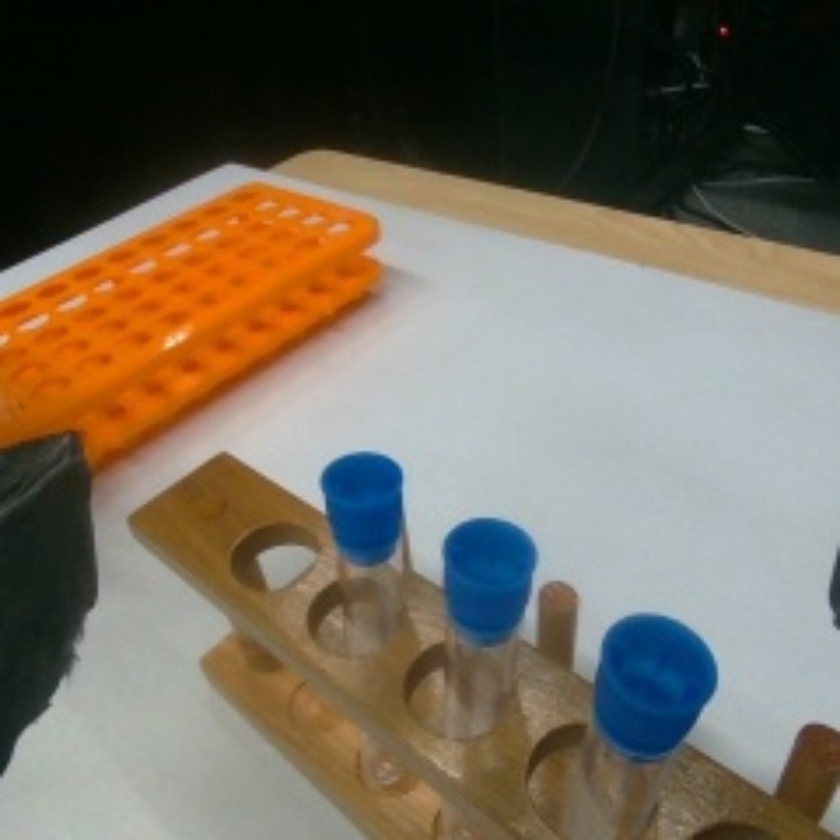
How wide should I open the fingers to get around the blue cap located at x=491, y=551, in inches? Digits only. 0.5
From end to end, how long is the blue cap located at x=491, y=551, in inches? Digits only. 0.8
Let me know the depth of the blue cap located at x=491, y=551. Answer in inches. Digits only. 5.3
